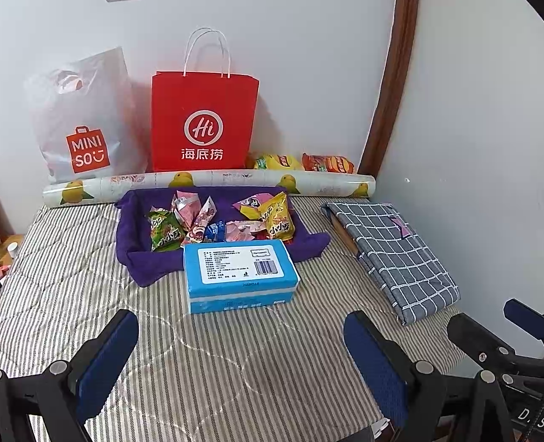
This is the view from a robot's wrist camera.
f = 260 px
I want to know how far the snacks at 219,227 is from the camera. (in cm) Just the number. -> 45.7
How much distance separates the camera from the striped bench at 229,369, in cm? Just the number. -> 28.4
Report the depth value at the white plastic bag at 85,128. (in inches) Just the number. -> 15.7
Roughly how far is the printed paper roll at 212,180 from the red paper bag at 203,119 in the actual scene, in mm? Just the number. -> 137
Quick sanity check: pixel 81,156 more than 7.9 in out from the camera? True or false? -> True
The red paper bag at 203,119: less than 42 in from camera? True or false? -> True
